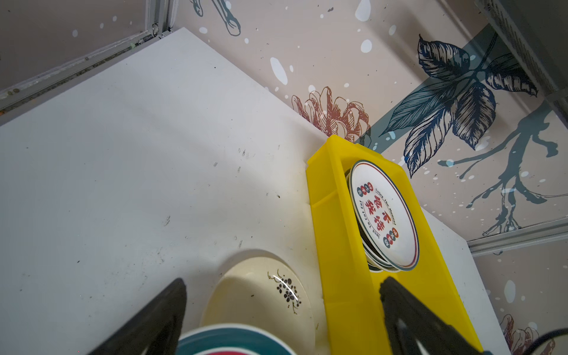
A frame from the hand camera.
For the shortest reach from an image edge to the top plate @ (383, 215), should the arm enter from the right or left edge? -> right
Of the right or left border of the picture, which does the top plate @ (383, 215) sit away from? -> left
